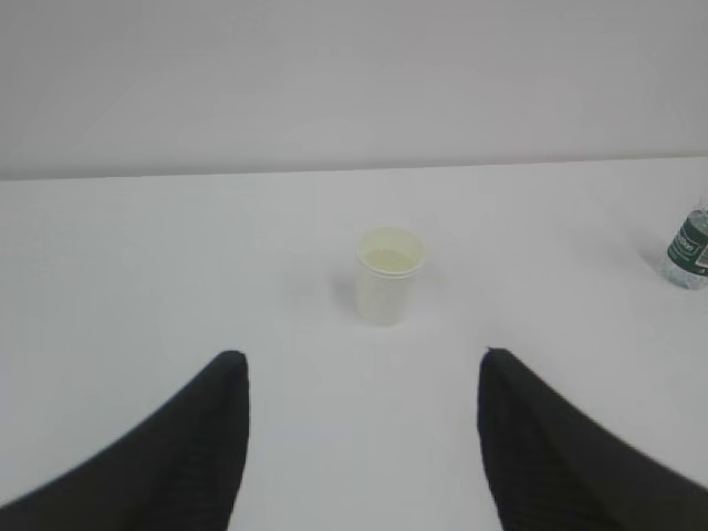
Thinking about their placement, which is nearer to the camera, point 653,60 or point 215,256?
point 215,256

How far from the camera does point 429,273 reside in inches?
24.45

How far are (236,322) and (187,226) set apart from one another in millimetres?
172

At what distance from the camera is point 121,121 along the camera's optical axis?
0.68 m

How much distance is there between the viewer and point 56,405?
0.45m

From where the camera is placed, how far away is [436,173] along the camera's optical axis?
2.621ft

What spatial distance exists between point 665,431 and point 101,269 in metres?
0.56

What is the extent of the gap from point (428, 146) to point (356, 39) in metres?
0.20

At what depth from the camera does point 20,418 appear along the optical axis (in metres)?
0.43

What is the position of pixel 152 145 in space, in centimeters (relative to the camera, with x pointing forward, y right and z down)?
(71.4, -26.3, -13.3)

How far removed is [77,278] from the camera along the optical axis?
1.849ft

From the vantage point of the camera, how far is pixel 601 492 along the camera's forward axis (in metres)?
0.07

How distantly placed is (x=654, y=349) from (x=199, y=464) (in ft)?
1.91

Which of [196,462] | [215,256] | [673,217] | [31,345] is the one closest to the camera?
[196,462]

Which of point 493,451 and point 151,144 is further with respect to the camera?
point 151,144

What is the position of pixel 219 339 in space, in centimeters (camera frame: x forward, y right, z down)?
(51.7, -12.7, 8.7)

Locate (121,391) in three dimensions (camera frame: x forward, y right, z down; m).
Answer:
(0.464, -0.197, 0.121)

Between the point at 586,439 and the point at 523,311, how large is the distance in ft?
1.73

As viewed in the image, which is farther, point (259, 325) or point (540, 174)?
point (540, 174)

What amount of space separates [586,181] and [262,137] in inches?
18.92

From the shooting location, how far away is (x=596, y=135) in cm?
85.2

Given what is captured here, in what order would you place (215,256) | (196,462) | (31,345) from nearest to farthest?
(196,462) → (31,345) → (215,256)

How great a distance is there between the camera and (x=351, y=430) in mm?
452
